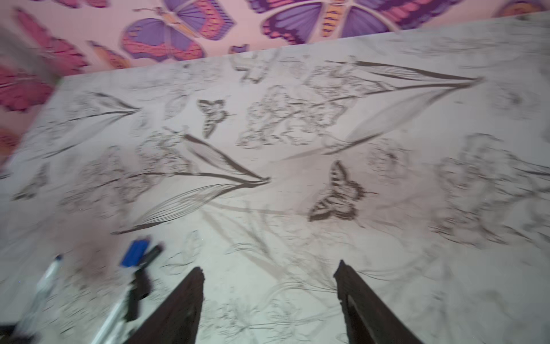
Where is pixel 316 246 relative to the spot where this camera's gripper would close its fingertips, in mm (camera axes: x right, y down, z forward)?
(59, 43, 147)

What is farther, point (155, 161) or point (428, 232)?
point (155, 161)

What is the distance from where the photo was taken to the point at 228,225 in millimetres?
278

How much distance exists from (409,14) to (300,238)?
39.9 centimetres

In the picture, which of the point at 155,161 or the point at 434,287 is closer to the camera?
the point at 434,287

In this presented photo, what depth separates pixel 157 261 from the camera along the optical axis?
28.2cm

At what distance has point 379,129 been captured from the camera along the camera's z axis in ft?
0.931

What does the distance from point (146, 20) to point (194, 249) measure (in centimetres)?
45.1

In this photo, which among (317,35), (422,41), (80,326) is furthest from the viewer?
(317,35)

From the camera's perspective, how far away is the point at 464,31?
1.041ft

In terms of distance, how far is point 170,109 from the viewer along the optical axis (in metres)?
0.406

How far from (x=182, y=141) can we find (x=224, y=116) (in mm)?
89

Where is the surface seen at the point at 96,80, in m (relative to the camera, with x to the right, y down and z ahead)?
(-0.460, -0.215, 0.515)

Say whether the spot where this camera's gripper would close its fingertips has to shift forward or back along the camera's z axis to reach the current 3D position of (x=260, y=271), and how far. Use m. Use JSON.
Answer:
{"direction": "forward", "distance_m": 0.151}

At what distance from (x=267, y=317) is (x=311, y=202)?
13.9 centimetres

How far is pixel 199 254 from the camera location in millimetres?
272

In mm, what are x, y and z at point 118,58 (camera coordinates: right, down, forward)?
(-397, -268, 508)

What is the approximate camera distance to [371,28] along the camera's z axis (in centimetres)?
36.3

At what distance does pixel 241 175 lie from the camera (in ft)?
1.003

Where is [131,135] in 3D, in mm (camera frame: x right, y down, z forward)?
(-286, -62, 401)

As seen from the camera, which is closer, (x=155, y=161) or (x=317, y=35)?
(x=155, y=161)

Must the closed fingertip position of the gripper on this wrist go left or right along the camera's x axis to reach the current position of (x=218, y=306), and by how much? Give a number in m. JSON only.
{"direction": "left", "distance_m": 0.063}

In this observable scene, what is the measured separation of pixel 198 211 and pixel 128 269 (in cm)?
12.7

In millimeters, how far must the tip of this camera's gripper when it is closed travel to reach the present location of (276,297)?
166

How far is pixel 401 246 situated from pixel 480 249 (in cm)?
7.5

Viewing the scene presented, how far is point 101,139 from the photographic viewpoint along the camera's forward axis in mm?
417

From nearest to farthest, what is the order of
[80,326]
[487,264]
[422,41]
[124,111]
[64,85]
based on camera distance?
[487,264] < [80,326] < [422,41] < [124,111] < [64,85]
